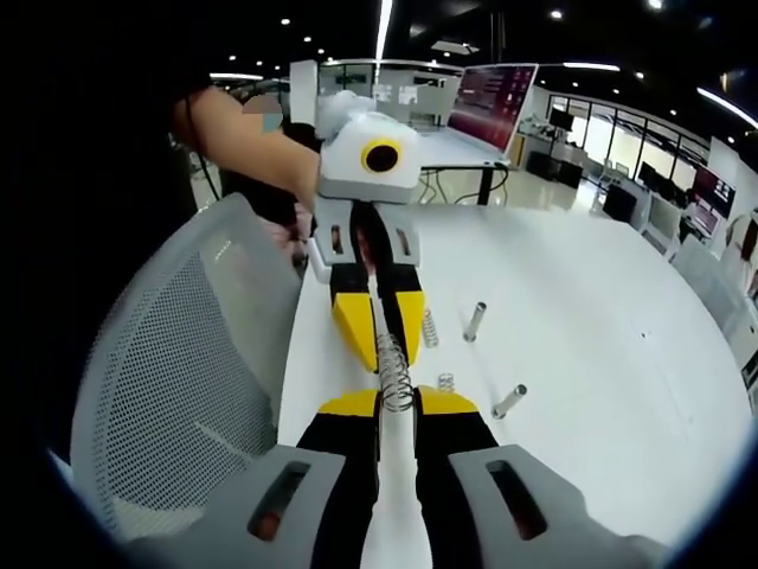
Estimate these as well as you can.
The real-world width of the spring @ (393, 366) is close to 1.6 cm.
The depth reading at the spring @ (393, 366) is 13.3 cm.
